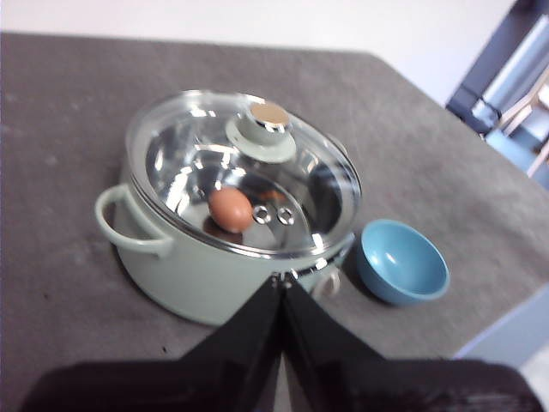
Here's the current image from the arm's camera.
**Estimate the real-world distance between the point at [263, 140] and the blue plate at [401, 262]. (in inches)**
approximately 11.3 inches

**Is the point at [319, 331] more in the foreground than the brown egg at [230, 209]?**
yep

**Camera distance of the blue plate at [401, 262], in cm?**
approximately 52.8 centimeters

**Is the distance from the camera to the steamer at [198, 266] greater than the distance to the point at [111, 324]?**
nope

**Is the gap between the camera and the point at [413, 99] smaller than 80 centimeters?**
nope

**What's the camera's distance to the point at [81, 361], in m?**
approximately 0.342 meters

